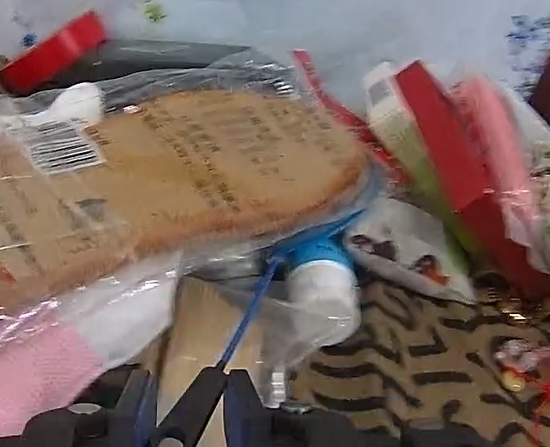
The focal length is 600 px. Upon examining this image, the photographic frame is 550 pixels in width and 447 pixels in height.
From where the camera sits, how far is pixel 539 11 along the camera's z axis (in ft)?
1.228

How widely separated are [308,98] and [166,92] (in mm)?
85

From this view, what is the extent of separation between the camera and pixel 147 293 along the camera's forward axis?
19.0cm

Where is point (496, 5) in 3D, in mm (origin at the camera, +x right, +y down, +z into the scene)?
(155, -148, 373)

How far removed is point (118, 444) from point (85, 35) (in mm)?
301

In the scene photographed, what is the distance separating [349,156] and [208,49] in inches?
5.46

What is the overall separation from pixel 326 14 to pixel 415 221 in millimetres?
164

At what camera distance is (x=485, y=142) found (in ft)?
0.962

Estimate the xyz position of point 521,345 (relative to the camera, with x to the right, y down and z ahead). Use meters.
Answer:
(0.132, 0.063, 0.295)

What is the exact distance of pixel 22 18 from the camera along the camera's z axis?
370 mm

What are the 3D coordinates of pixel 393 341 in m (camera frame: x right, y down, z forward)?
(0.053, 0.052, 0.261)

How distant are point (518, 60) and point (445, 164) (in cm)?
17.9

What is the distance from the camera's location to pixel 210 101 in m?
0.255

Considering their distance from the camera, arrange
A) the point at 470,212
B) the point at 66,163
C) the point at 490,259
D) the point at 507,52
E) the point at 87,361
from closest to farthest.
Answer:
1. the point at 87,361
2. the point at 66,163
3. the point at 470,212
4. the point at 490,259
5. the point at 507,52

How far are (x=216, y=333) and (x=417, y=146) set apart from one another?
0.148 meters

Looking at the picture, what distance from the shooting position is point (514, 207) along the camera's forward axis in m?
0.266

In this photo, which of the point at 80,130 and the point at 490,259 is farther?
the point at 490,259

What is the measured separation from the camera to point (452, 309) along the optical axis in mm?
298

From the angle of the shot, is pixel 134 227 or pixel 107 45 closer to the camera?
pixel 134 227

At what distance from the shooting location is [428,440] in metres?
0.092

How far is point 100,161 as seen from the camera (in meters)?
0.201

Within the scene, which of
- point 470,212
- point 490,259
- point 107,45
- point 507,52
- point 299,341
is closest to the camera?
point 299,341

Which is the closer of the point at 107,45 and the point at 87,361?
the point at 87,361
